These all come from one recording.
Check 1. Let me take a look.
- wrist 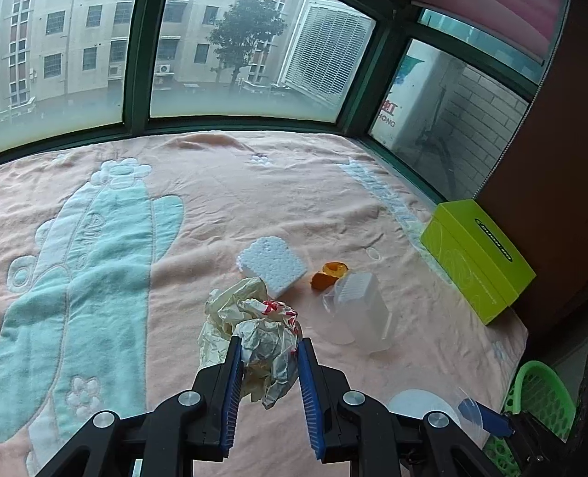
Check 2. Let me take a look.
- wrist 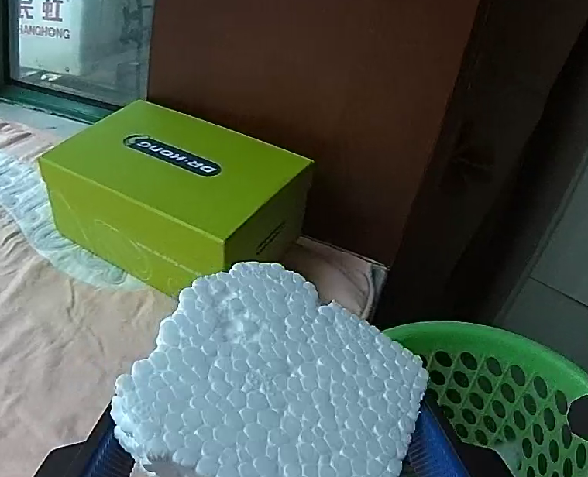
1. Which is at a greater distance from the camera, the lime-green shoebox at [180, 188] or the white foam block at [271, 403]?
The lime-green shoebox
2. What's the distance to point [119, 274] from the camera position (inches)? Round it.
16 inches
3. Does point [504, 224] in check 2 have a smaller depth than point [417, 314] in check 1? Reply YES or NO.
NO
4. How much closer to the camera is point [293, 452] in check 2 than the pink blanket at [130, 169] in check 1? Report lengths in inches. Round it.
12 inches
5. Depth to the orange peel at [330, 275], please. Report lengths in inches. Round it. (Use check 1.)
12 inches
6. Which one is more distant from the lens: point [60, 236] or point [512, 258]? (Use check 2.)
Point [512, 258]
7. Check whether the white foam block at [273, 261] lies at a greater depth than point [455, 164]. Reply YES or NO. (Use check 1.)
NO
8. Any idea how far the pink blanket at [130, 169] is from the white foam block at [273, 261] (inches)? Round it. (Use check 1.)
11 inches
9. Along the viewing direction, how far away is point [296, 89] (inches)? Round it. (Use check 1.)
27 inches
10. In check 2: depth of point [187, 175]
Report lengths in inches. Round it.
15 inches
